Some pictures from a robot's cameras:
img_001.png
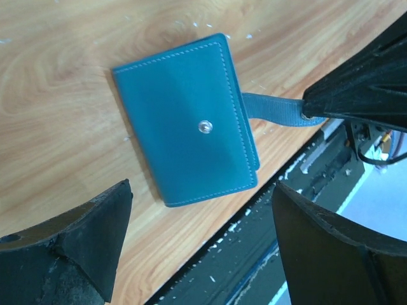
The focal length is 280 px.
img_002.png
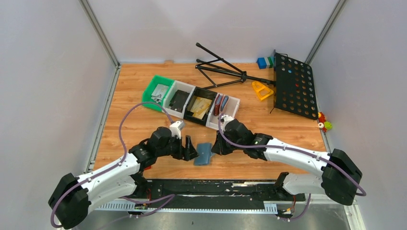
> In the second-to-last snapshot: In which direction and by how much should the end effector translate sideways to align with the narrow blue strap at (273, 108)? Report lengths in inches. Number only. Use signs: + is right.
1.8
